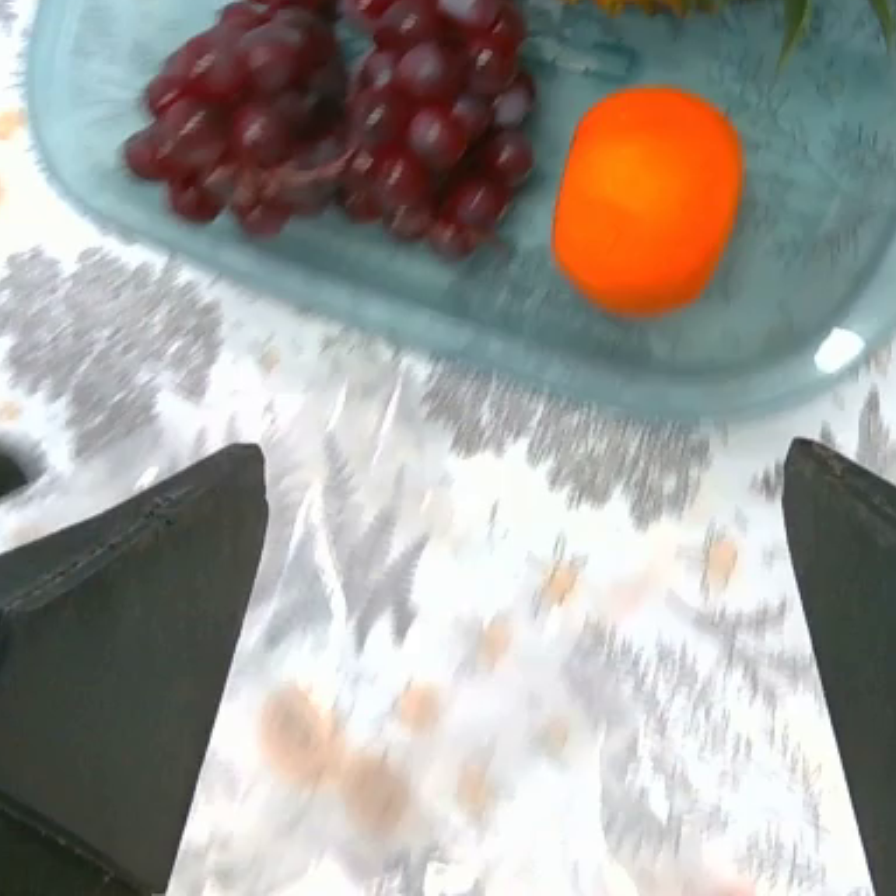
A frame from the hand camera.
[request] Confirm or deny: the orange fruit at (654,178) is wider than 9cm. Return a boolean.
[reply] False
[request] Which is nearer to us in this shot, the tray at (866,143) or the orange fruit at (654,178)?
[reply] The orange fruit.
